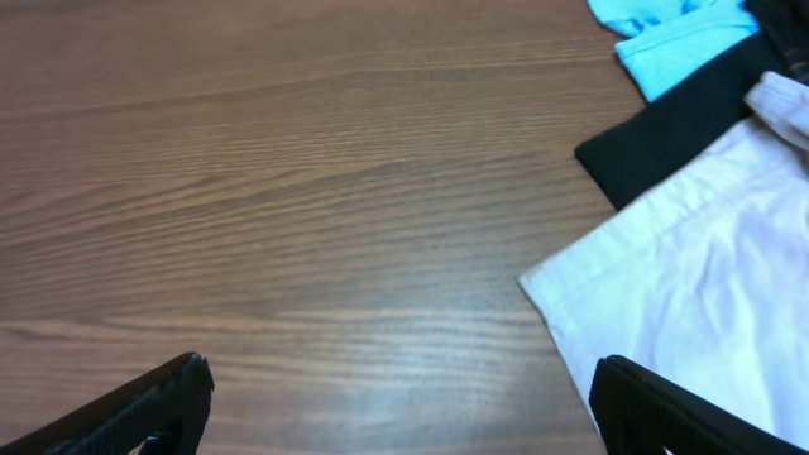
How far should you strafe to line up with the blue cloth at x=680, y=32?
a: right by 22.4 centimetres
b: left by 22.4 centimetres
a

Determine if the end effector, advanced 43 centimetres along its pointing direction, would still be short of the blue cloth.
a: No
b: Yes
a

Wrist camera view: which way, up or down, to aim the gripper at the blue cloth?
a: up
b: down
a

